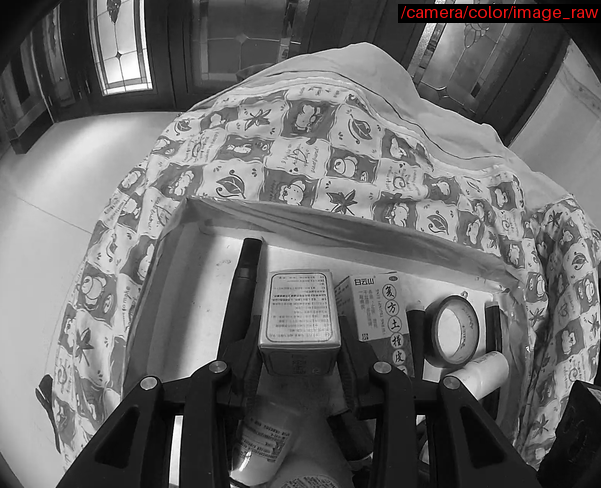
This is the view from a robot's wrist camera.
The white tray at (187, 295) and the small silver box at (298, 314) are 8 centimetres apart.
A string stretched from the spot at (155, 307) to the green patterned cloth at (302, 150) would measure 17 centimetres.
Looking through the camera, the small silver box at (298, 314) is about 10 centimetres away.
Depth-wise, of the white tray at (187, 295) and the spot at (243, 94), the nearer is the white tray at (187, 295).
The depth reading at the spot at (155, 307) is 11 centimetres.
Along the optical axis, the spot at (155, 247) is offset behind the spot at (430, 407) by 5 centimetres.
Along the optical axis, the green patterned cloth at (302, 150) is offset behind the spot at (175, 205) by 3 centimetres.
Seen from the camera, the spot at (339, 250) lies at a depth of 16 centimetres.
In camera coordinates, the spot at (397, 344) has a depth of 12 centimetres.
